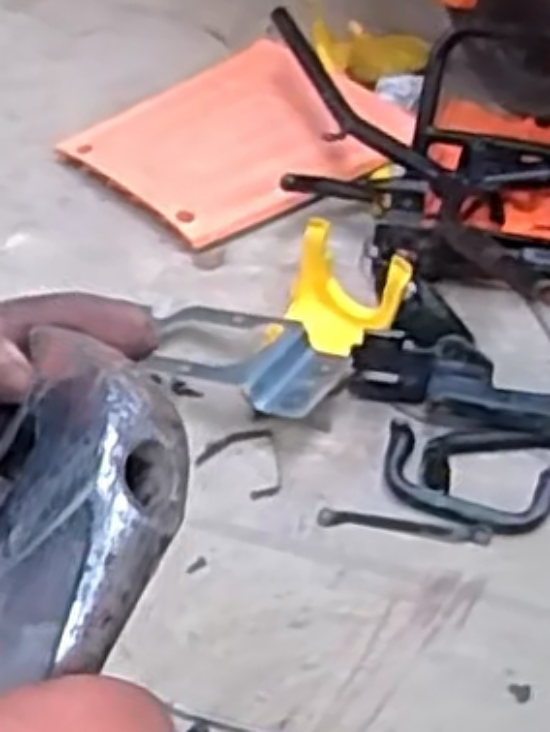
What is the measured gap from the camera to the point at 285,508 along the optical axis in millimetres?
994

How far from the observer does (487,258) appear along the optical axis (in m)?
1.040

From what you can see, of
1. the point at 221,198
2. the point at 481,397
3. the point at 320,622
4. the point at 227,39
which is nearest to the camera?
the point at 320,622

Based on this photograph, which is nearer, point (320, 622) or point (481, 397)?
point (320, 622)

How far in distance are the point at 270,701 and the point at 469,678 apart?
14.8cm

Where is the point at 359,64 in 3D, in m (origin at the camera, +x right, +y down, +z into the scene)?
(0.101, -0.358, 1.494)

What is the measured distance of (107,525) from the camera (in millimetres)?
243

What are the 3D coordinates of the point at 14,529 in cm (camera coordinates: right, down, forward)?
(-5.7, 3.6, 26.1)

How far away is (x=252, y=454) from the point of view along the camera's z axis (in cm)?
103.6

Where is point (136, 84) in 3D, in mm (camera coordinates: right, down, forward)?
(-165, -334, 1486)

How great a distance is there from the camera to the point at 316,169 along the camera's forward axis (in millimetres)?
1308

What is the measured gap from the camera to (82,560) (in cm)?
24.3

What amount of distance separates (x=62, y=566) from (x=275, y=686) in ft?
2.126

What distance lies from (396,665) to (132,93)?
33.40 inches

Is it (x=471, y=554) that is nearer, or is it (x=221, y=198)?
(x=471, y=554)

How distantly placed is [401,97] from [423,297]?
1.275 feet

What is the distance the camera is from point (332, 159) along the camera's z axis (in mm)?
1312

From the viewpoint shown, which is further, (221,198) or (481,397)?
(221,198)

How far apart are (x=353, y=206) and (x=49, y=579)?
3.483ft

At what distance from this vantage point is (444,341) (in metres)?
1.054

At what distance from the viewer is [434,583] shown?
0.936 meters

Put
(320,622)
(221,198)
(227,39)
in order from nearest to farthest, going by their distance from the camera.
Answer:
1. (320,622)
2. (221,198)
3. (227,39)
